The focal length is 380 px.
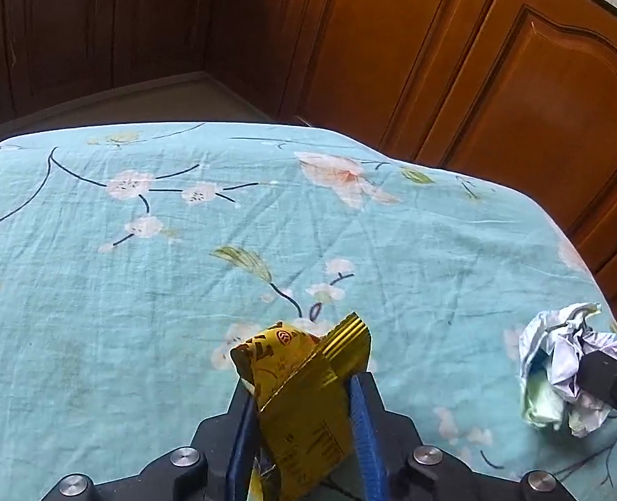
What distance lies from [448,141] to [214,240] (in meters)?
0.694

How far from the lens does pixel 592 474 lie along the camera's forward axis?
0.156 metres

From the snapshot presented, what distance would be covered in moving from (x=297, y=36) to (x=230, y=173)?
0.883 metres

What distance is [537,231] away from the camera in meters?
0.286

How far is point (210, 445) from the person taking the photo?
0.079 m

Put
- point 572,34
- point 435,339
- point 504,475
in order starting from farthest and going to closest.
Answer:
point 572,34 → point 435,339 → point 504,475

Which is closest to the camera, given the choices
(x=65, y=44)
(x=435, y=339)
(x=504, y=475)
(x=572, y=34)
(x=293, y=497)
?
(x=293, y=497)

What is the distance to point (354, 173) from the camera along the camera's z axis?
0.938 ft

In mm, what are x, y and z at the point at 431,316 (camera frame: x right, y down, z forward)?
(71, 37, 212)

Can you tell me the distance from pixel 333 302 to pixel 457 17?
713 mm

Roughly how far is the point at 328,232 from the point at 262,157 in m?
0.082

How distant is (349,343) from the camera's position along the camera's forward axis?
119 mm

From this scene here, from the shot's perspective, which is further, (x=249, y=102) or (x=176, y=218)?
(x=249, y=102)

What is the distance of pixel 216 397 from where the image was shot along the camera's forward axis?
0.502ft

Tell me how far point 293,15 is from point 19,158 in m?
0.932

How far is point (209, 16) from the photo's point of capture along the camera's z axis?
1161mm

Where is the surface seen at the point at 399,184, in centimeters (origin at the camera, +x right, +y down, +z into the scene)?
(7.0, -5.2, 28.9)

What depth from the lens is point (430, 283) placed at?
0.751 ft

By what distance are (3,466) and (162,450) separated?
7.5 centimetres

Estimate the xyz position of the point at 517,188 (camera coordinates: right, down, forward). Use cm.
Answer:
(41.7, -13.3, 68.4)

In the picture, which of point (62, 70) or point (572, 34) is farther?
point (62, 70)

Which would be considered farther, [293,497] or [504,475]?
[504,475]

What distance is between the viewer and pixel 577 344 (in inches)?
5.73
